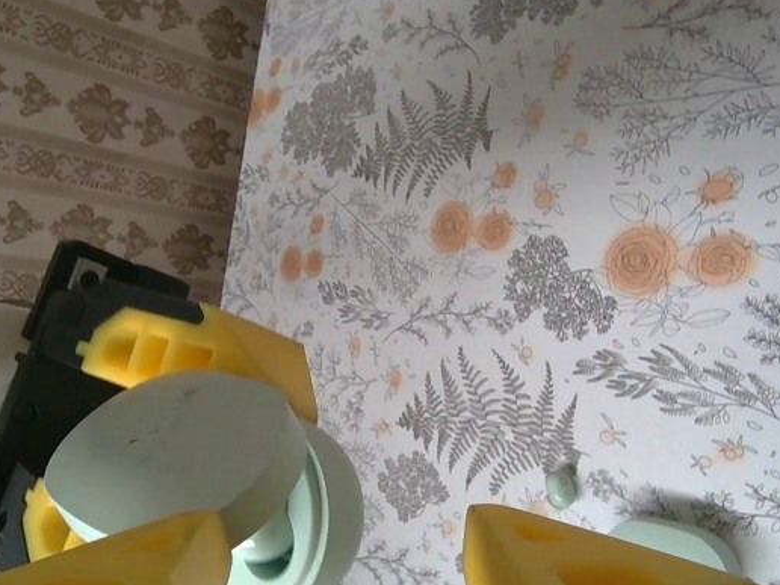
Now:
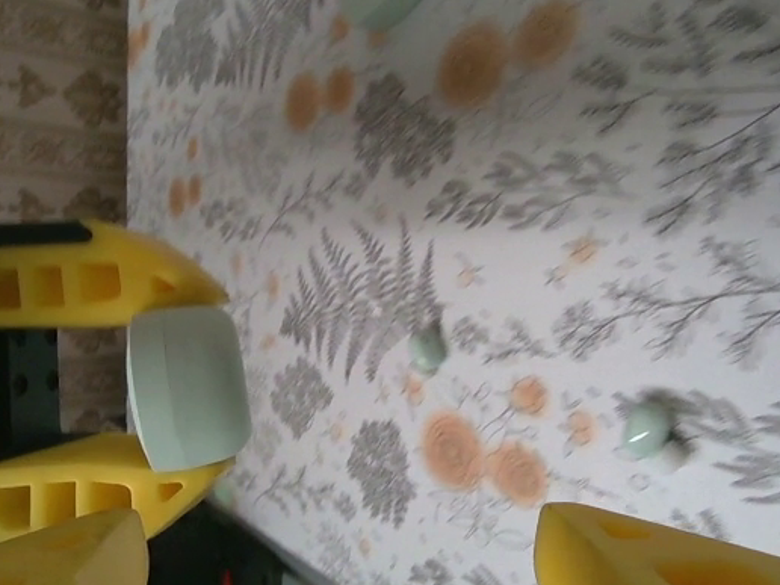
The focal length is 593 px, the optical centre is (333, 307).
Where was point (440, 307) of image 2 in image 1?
[577, 453]
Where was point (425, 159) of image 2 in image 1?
[581, 323]
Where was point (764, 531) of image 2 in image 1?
out of view
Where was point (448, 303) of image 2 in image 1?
[586, 452]
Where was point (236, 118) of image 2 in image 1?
[374, 215]
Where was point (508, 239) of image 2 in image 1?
[657, 418]
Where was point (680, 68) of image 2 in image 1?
out of view
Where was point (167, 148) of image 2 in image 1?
[285, 214]
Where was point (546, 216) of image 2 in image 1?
[699, 411]
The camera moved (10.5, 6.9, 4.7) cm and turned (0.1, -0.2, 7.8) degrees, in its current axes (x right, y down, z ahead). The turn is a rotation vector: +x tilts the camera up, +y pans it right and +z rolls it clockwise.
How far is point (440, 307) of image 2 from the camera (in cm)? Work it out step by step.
Match in image 1: (577, 453)
Lens distortion: small
Corrected for the turn = (577, 453) rotated by (-0.1, 0.2, -7.8) degrees = (597, 420)
Parallax in x = 597 − 440 = 157 px
Pixels from centre = 597 − 333 = 264 px
Depth = (focal length × move right − pixels from centre × move ahead) ÷ parallax = (593 × 10.5 − 264 × 4.7) ÷ 157 = (6226.5 − 1240.8) ÷ 157 = 4985.7 ÷ 157 = 31.8 cm
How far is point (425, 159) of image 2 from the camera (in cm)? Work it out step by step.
Match in image 1: (581, 323)
Lens distortion: small
Corrected for the turn = (581, 323) rotated by (-0.1, 0.2, -7.8) degrees = (583, 290)
Parallax in x = 583 − 425 = 158 px
Pixels from centre = 583 − 333 = 250 px
Depth = (focal length × move right − pixels from centre × move ahead) ÷ parallax = (593 × 10.5 − 250 × 4.7) ÷ 158 = (6226.5 − 1175) ÷ 158 = 5051.5 ÷ 158 = 32.0 cm
